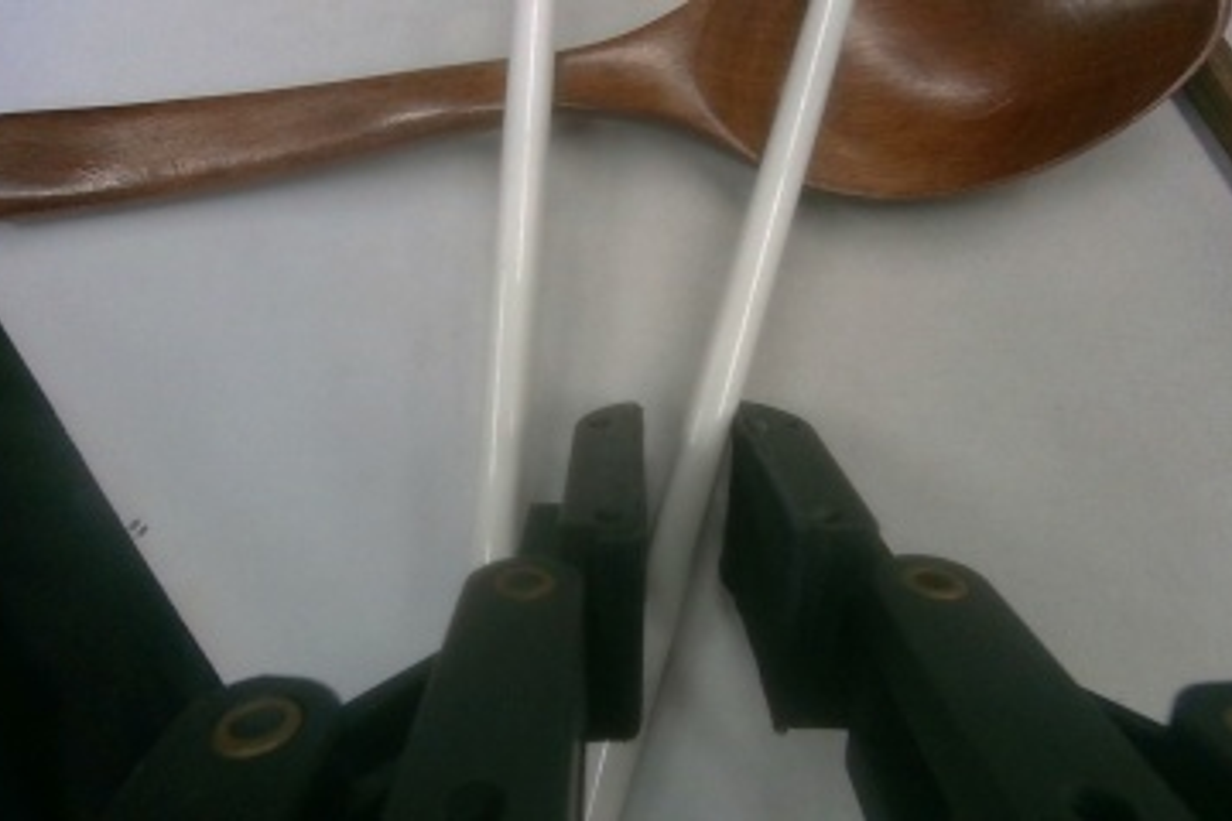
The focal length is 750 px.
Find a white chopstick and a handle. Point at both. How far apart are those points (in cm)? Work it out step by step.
White chopstick: at (819, 46), depth ≈ 9.7 cm
Handle: at (42, 162), depth ≈ 11.5 cm
Offset in the image plane ≈ 11.7 cm
Depth offset = 11.5 - 9.7 = 1.8 cm
Straight-line distance = √(offset in the image plane² + depth offset²) = √(11.7² + 1.8²) = 11.8 cm
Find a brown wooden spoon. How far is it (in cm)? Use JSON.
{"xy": [983, 83], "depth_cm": 9.5}
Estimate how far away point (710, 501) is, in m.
0.09
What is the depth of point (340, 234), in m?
0.12
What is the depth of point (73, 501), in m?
0.12
